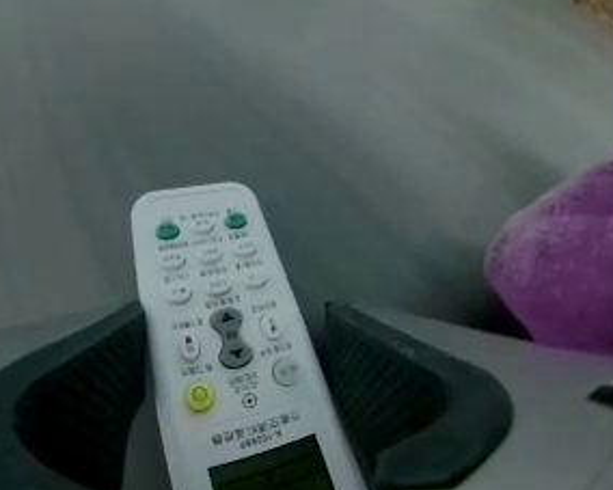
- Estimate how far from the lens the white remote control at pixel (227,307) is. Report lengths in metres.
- 0.096 m.
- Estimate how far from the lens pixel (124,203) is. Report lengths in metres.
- 0.129 m.
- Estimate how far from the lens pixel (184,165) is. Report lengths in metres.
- 0.146 m.
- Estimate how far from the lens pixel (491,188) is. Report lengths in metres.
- 0.175 m.
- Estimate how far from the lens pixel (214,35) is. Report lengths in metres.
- 0.205 m.
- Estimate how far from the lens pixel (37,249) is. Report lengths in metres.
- 0.111 m.
